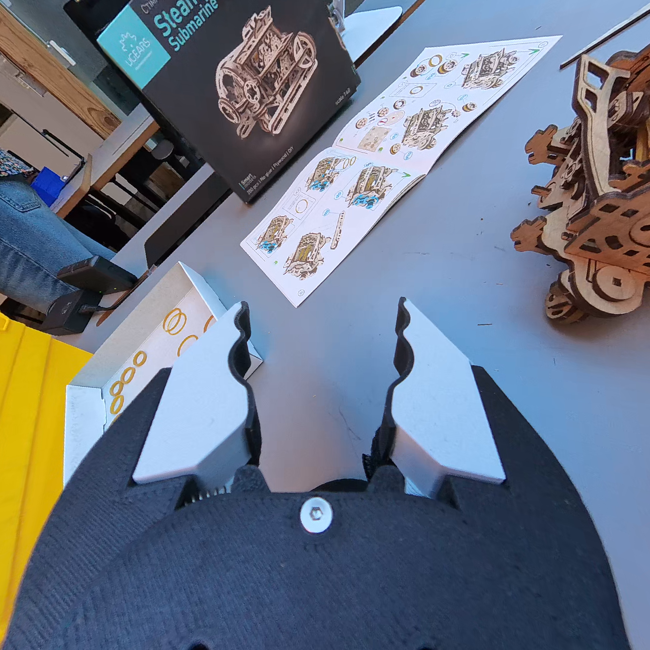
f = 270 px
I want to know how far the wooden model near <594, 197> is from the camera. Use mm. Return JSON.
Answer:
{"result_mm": 96}
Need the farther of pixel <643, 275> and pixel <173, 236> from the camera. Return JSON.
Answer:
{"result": "pixel <173, 236>"}
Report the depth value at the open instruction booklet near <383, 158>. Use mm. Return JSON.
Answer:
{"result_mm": 259}
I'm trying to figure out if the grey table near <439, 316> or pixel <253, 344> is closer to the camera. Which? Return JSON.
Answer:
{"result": "grey table near <439, 316>"}
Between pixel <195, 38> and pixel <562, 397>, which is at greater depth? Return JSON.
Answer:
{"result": "pixel <195, 38>"}
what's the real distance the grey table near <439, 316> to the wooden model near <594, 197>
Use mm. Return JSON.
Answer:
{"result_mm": 87}
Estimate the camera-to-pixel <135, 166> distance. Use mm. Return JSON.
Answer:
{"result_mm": 1379}
